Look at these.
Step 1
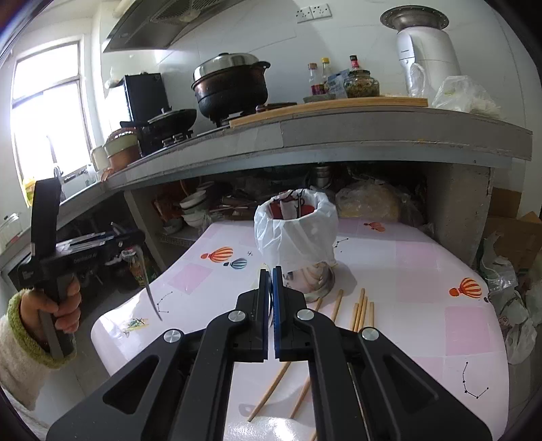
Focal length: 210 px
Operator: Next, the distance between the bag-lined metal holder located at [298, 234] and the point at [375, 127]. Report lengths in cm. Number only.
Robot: 24.4
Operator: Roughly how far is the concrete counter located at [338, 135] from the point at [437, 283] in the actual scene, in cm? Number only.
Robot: 34.0
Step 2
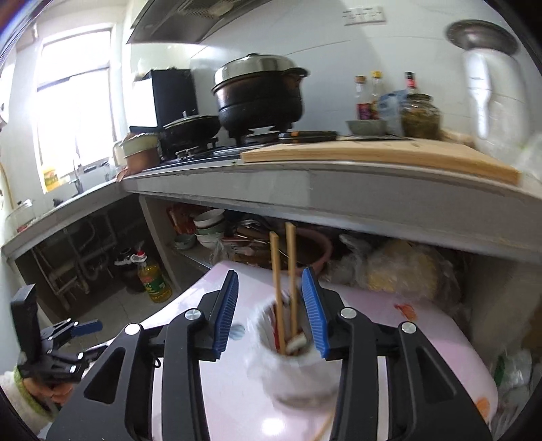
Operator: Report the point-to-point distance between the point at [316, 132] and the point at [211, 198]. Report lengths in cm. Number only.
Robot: 25.3
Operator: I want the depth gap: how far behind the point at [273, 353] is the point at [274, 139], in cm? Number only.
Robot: 40.9
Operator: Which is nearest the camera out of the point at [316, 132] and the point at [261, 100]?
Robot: point at [316, 132]
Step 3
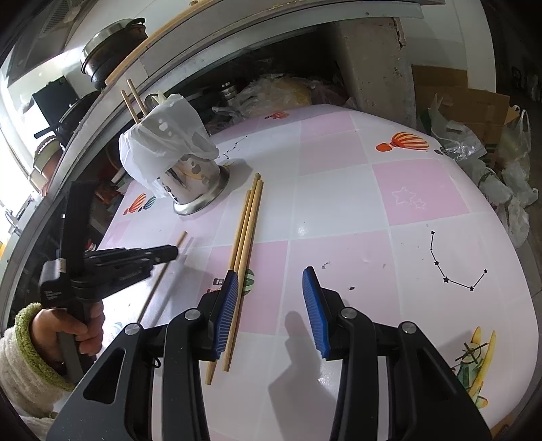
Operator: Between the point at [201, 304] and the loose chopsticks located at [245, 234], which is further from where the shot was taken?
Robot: loose chopsticks located at [245, 234]
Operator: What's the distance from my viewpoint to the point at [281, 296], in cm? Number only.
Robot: 17.3
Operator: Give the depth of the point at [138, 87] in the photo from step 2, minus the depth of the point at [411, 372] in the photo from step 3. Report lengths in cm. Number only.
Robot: 93.2
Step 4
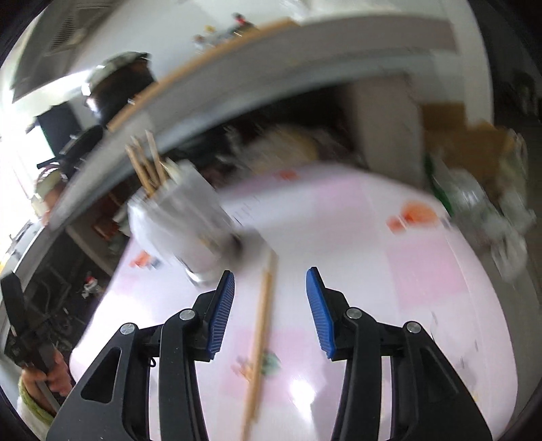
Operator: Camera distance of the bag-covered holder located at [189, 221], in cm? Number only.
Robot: 25.1
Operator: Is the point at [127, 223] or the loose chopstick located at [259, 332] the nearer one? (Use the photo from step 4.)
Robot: loose chopstick located at [259, 332]
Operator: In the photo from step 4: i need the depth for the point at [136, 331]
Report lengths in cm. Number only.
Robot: 6.4
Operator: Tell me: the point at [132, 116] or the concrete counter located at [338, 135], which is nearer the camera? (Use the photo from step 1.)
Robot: concrete counter located at [338, 135]
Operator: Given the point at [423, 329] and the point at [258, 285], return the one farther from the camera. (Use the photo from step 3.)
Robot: point at [258, 285]
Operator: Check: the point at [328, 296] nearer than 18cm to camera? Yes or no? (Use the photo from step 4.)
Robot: yes
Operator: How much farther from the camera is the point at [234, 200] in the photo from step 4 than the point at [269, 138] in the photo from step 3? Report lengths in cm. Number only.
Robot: 9.9
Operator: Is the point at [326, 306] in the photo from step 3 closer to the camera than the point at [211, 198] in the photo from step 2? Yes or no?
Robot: yes
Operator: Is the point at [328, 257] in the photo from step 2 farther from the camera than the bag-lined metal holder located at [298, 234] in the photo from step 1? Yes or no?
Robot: yes
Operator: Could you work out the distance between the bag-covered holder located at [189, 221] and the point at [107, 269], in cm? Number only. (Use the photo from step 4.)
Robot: 114.0
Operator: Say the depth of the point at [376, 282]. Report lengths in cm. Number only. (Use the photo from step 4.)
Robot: 21.4
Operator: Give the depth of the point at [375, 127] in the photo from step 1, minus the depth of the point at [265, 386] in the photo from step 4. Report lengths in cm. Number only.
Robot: 14.1
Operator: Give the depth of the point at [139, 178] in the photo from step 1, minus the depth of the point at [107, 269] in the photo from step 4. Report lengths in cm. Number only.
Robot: -21.2
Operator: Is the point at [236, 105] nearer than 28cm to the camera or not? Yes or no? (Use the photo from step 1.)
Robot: no
